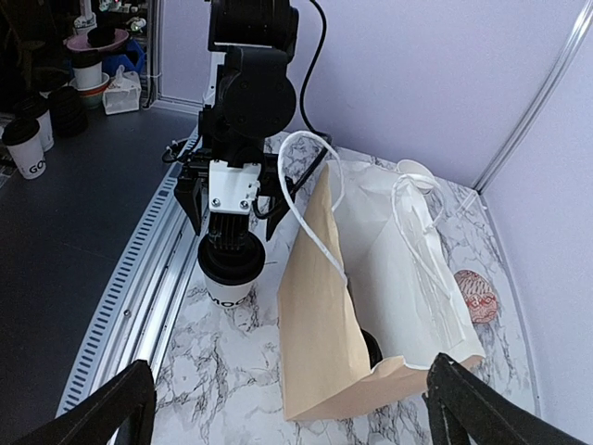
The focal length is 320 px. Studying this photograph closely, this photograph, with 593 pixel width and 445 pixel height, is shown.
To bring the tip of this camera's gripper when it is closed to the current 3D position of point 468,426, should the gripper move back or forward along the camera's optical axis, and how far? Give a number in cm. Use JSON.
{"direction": "back", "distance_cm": 2.8}

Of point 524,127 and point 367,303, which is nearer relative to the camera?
point 367,303

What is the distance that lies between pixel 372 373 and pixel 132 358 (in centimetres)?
35.6

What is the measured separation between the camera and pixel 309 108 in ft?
2.670

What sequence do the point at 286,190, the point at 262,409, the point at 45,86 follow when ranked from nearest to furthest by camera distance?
1. the point at 286,190
2. the point at 262,409
3. the point at 45,86

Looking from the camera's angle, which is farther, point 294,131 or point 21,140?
point 294,131

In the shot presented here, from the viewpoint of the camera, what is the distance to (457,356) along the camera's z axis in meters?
0.224

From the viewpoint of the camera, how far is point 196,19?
0.661 m

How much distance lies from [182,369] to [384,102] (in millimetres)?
752

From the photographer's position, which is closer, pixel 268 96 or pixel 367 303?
pixel 268 96

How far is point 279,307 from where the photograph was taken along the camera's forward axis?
1.604ft

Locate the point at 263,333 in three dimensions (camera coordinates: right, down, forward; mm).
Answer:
(-38, 170, 461)

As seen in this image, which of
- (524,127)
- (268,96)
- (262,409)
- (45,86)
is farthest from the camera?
(524,127)

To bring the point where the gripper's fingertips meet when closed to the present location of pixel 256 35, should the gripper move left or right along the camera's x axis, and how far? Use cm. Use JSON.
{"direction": "left", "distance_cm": 3.2}

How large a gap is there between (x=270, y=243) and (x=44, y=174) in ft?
1.718

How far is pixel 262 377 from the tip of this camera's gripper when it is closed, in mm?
366

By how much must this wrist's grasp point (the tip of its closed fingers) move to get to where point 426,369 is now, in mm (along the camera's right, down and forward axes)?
(96, 53, 100)

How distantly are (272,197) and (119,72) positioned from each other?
2.108ft

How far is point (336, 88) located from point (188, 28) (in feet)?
1.349

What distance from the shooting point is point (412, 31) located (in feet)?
2.059

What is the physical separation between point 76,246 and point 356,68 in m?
0.727

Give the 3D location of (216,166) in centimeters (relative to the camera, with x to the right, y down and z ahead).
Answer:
(-7.2, -5.4, 31.0)

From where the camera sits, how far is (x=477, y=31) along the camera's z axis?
1.934 ft

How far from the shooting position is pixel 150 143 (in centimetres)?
68.7

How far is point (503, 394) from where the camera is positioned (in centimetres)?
45.1

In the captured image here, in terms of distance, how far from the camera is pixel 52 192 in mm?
532

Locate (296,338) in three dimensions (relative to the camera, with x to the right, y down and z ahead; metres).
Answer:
(0.009, 0.137, 0.355)
